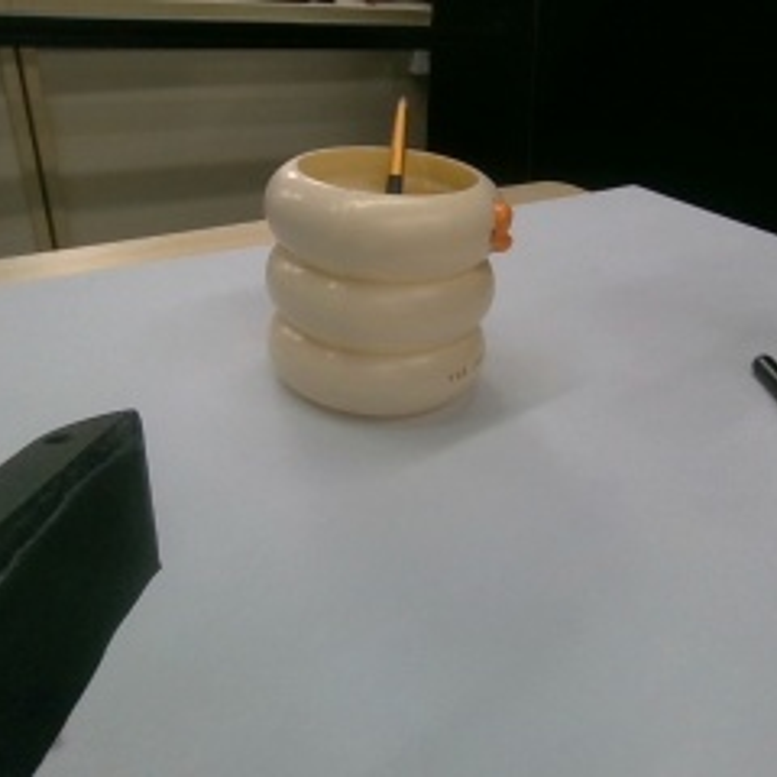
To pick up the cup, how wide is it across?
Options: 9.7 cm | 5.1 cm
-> 9.7 cm
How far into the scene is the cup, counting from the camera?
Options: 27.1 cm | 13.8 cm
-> 27.1 cm
